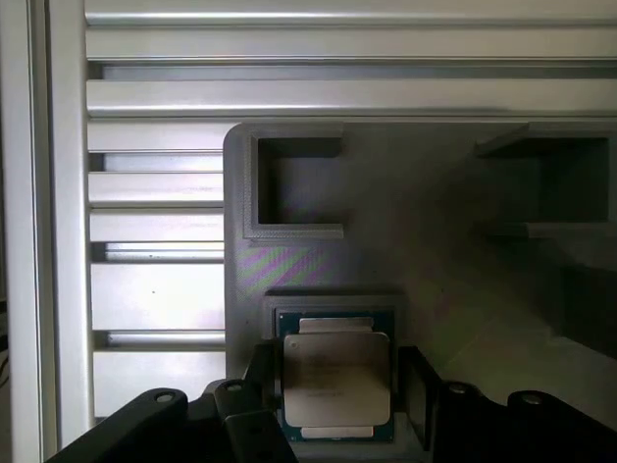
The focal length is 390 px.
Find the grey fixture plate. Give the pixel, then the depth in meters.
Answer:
[416,272], 0.164 meters

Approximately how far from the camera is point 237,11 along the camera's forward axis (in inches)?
6.55

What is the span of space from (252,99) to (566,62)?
0.138 metres

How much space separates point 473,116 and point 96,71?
167 millimetres

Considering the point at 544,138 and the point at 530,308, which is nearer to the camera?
the point at 544,138

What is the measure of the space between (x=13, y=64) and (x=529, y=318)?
0.248m

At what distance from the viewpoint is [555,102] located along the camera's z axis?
0.550 feet

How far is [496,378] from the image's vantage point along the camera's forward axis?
16.5 centimetres

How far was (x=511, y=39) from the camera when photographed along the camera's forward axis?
16.7 cm

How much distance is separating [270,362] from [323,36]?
0.136 m

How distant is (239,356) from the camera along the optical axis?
163 millimetres

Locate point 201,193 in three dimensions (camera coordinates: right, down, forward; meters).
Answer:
(-0.047, -0.016, 0.168)

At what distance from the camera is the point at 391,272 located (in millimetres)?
164

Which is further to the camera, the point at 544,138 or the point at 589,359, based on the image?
the point at 589,359

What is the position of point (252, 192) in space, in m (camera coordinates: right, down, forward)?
(-0.018, -0.012, 0.124)

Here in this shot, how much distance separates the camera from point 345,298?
154 millimetres

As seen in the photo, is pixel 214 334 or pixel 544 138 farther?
pixel 214 334

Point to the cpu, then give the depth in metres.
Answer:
(336,373), 0.149 metres

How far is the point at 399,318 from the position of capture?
6.04 inches
